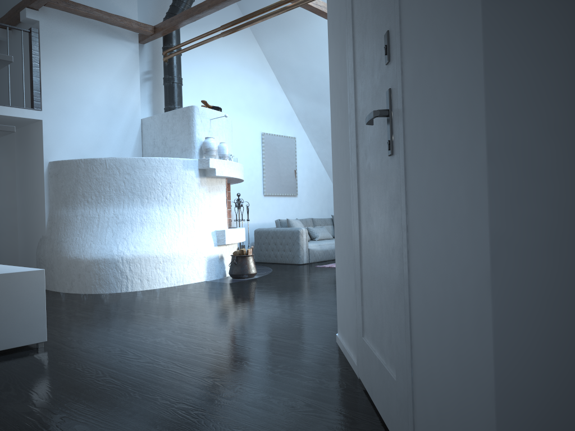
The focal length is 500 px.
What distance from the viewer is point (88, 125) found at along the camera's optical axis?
6.69m

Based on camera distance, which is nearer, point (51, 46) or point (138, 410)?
point (138, 410)

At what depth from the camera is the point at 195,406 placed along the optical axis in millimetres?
2129

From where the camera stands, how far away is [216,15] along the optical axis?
8674mm

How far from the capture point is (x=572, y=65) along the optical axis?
0.83 meters

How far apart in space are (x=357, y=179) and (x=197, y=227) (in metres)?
4.44

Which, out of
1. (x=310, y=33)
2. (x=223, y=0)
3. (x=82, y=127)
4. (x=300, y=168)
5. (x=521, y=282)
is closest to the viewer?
(x=521, y=282)

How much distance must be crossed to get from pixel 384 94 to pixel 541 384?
1118mm

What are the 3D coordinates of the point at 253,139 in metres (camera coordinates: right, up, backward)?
(-0.63, 1.42, -9.28)

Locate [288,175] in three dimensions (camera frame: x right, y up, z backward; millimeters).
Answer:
(28, 791, -9946)

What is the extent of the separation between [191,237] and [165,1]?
406cm

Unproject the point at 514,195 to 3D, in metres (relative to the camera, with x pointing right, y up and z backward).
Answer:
(0.41, 0.04, -0.90)

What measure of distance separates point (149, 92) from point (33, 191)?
2.28 m

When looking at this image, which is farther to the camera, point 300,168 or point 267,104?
point 300,168

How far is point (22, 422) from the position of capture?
2.01m

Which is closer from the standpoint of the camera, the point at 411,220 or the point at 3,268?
the point at 411,220

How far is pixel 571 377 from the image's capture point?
84 cm

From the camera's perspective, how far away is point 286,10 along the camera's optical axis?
567 centimetres

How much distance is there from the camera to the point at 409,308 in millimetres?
1479

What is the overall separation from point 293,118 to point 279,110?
45 cm

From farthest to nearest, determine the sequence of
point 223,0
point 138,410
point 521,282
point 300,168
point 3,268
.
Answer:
point 300,168
point 223,0
point 3,268
point 138,410
point 521,282

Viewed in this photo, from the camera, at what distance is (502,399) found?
917mm

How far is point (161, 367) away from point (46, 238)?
423 centimetres
